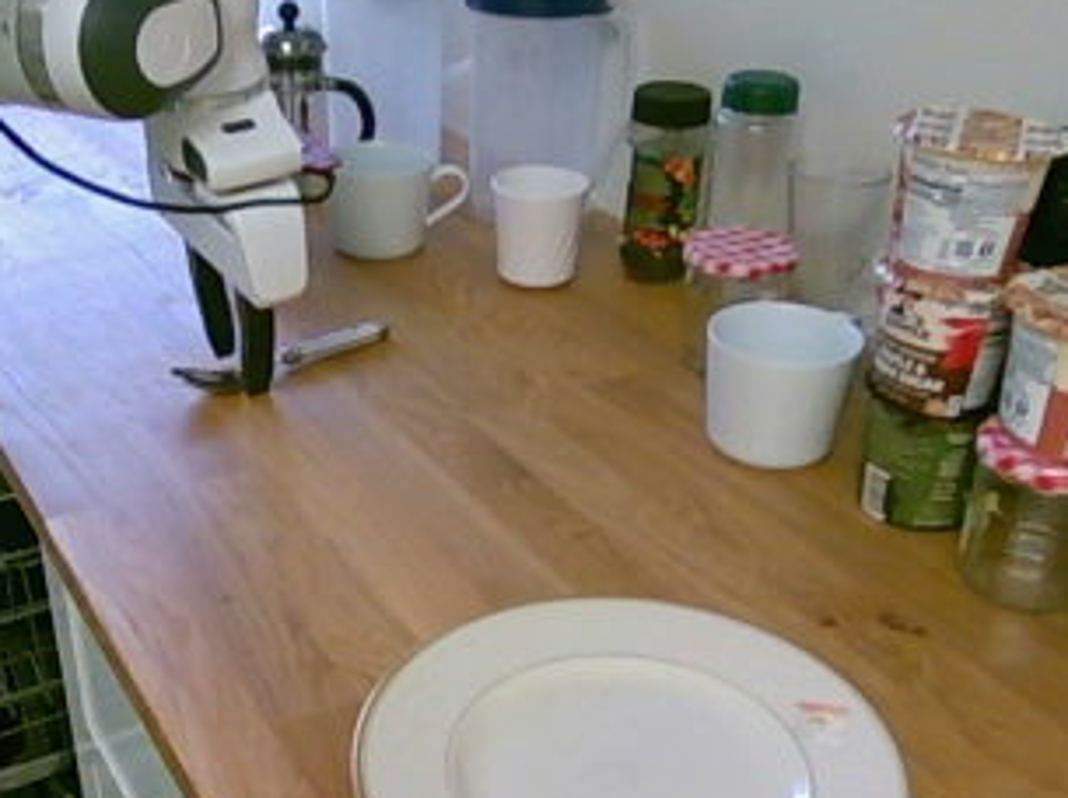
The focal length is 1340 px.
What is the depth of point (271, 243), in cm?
85.0
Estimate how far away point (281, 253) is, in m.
0.856
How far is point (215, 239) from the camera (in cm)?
90.4
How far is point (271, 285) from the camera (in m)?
0.863
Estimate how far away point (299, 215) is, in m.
0.853
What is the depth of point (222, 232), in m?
0.885
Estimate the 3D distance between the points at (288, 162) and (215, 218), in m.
0.080
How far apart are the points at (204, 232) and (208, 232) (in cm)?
0.8
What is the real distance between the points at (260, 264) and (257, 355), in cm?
10.2
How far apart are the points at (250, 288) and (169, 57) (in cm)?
15.4
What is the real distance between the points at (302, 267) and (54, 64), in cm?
19.7
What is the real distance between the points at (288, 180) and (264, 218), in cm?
3.2
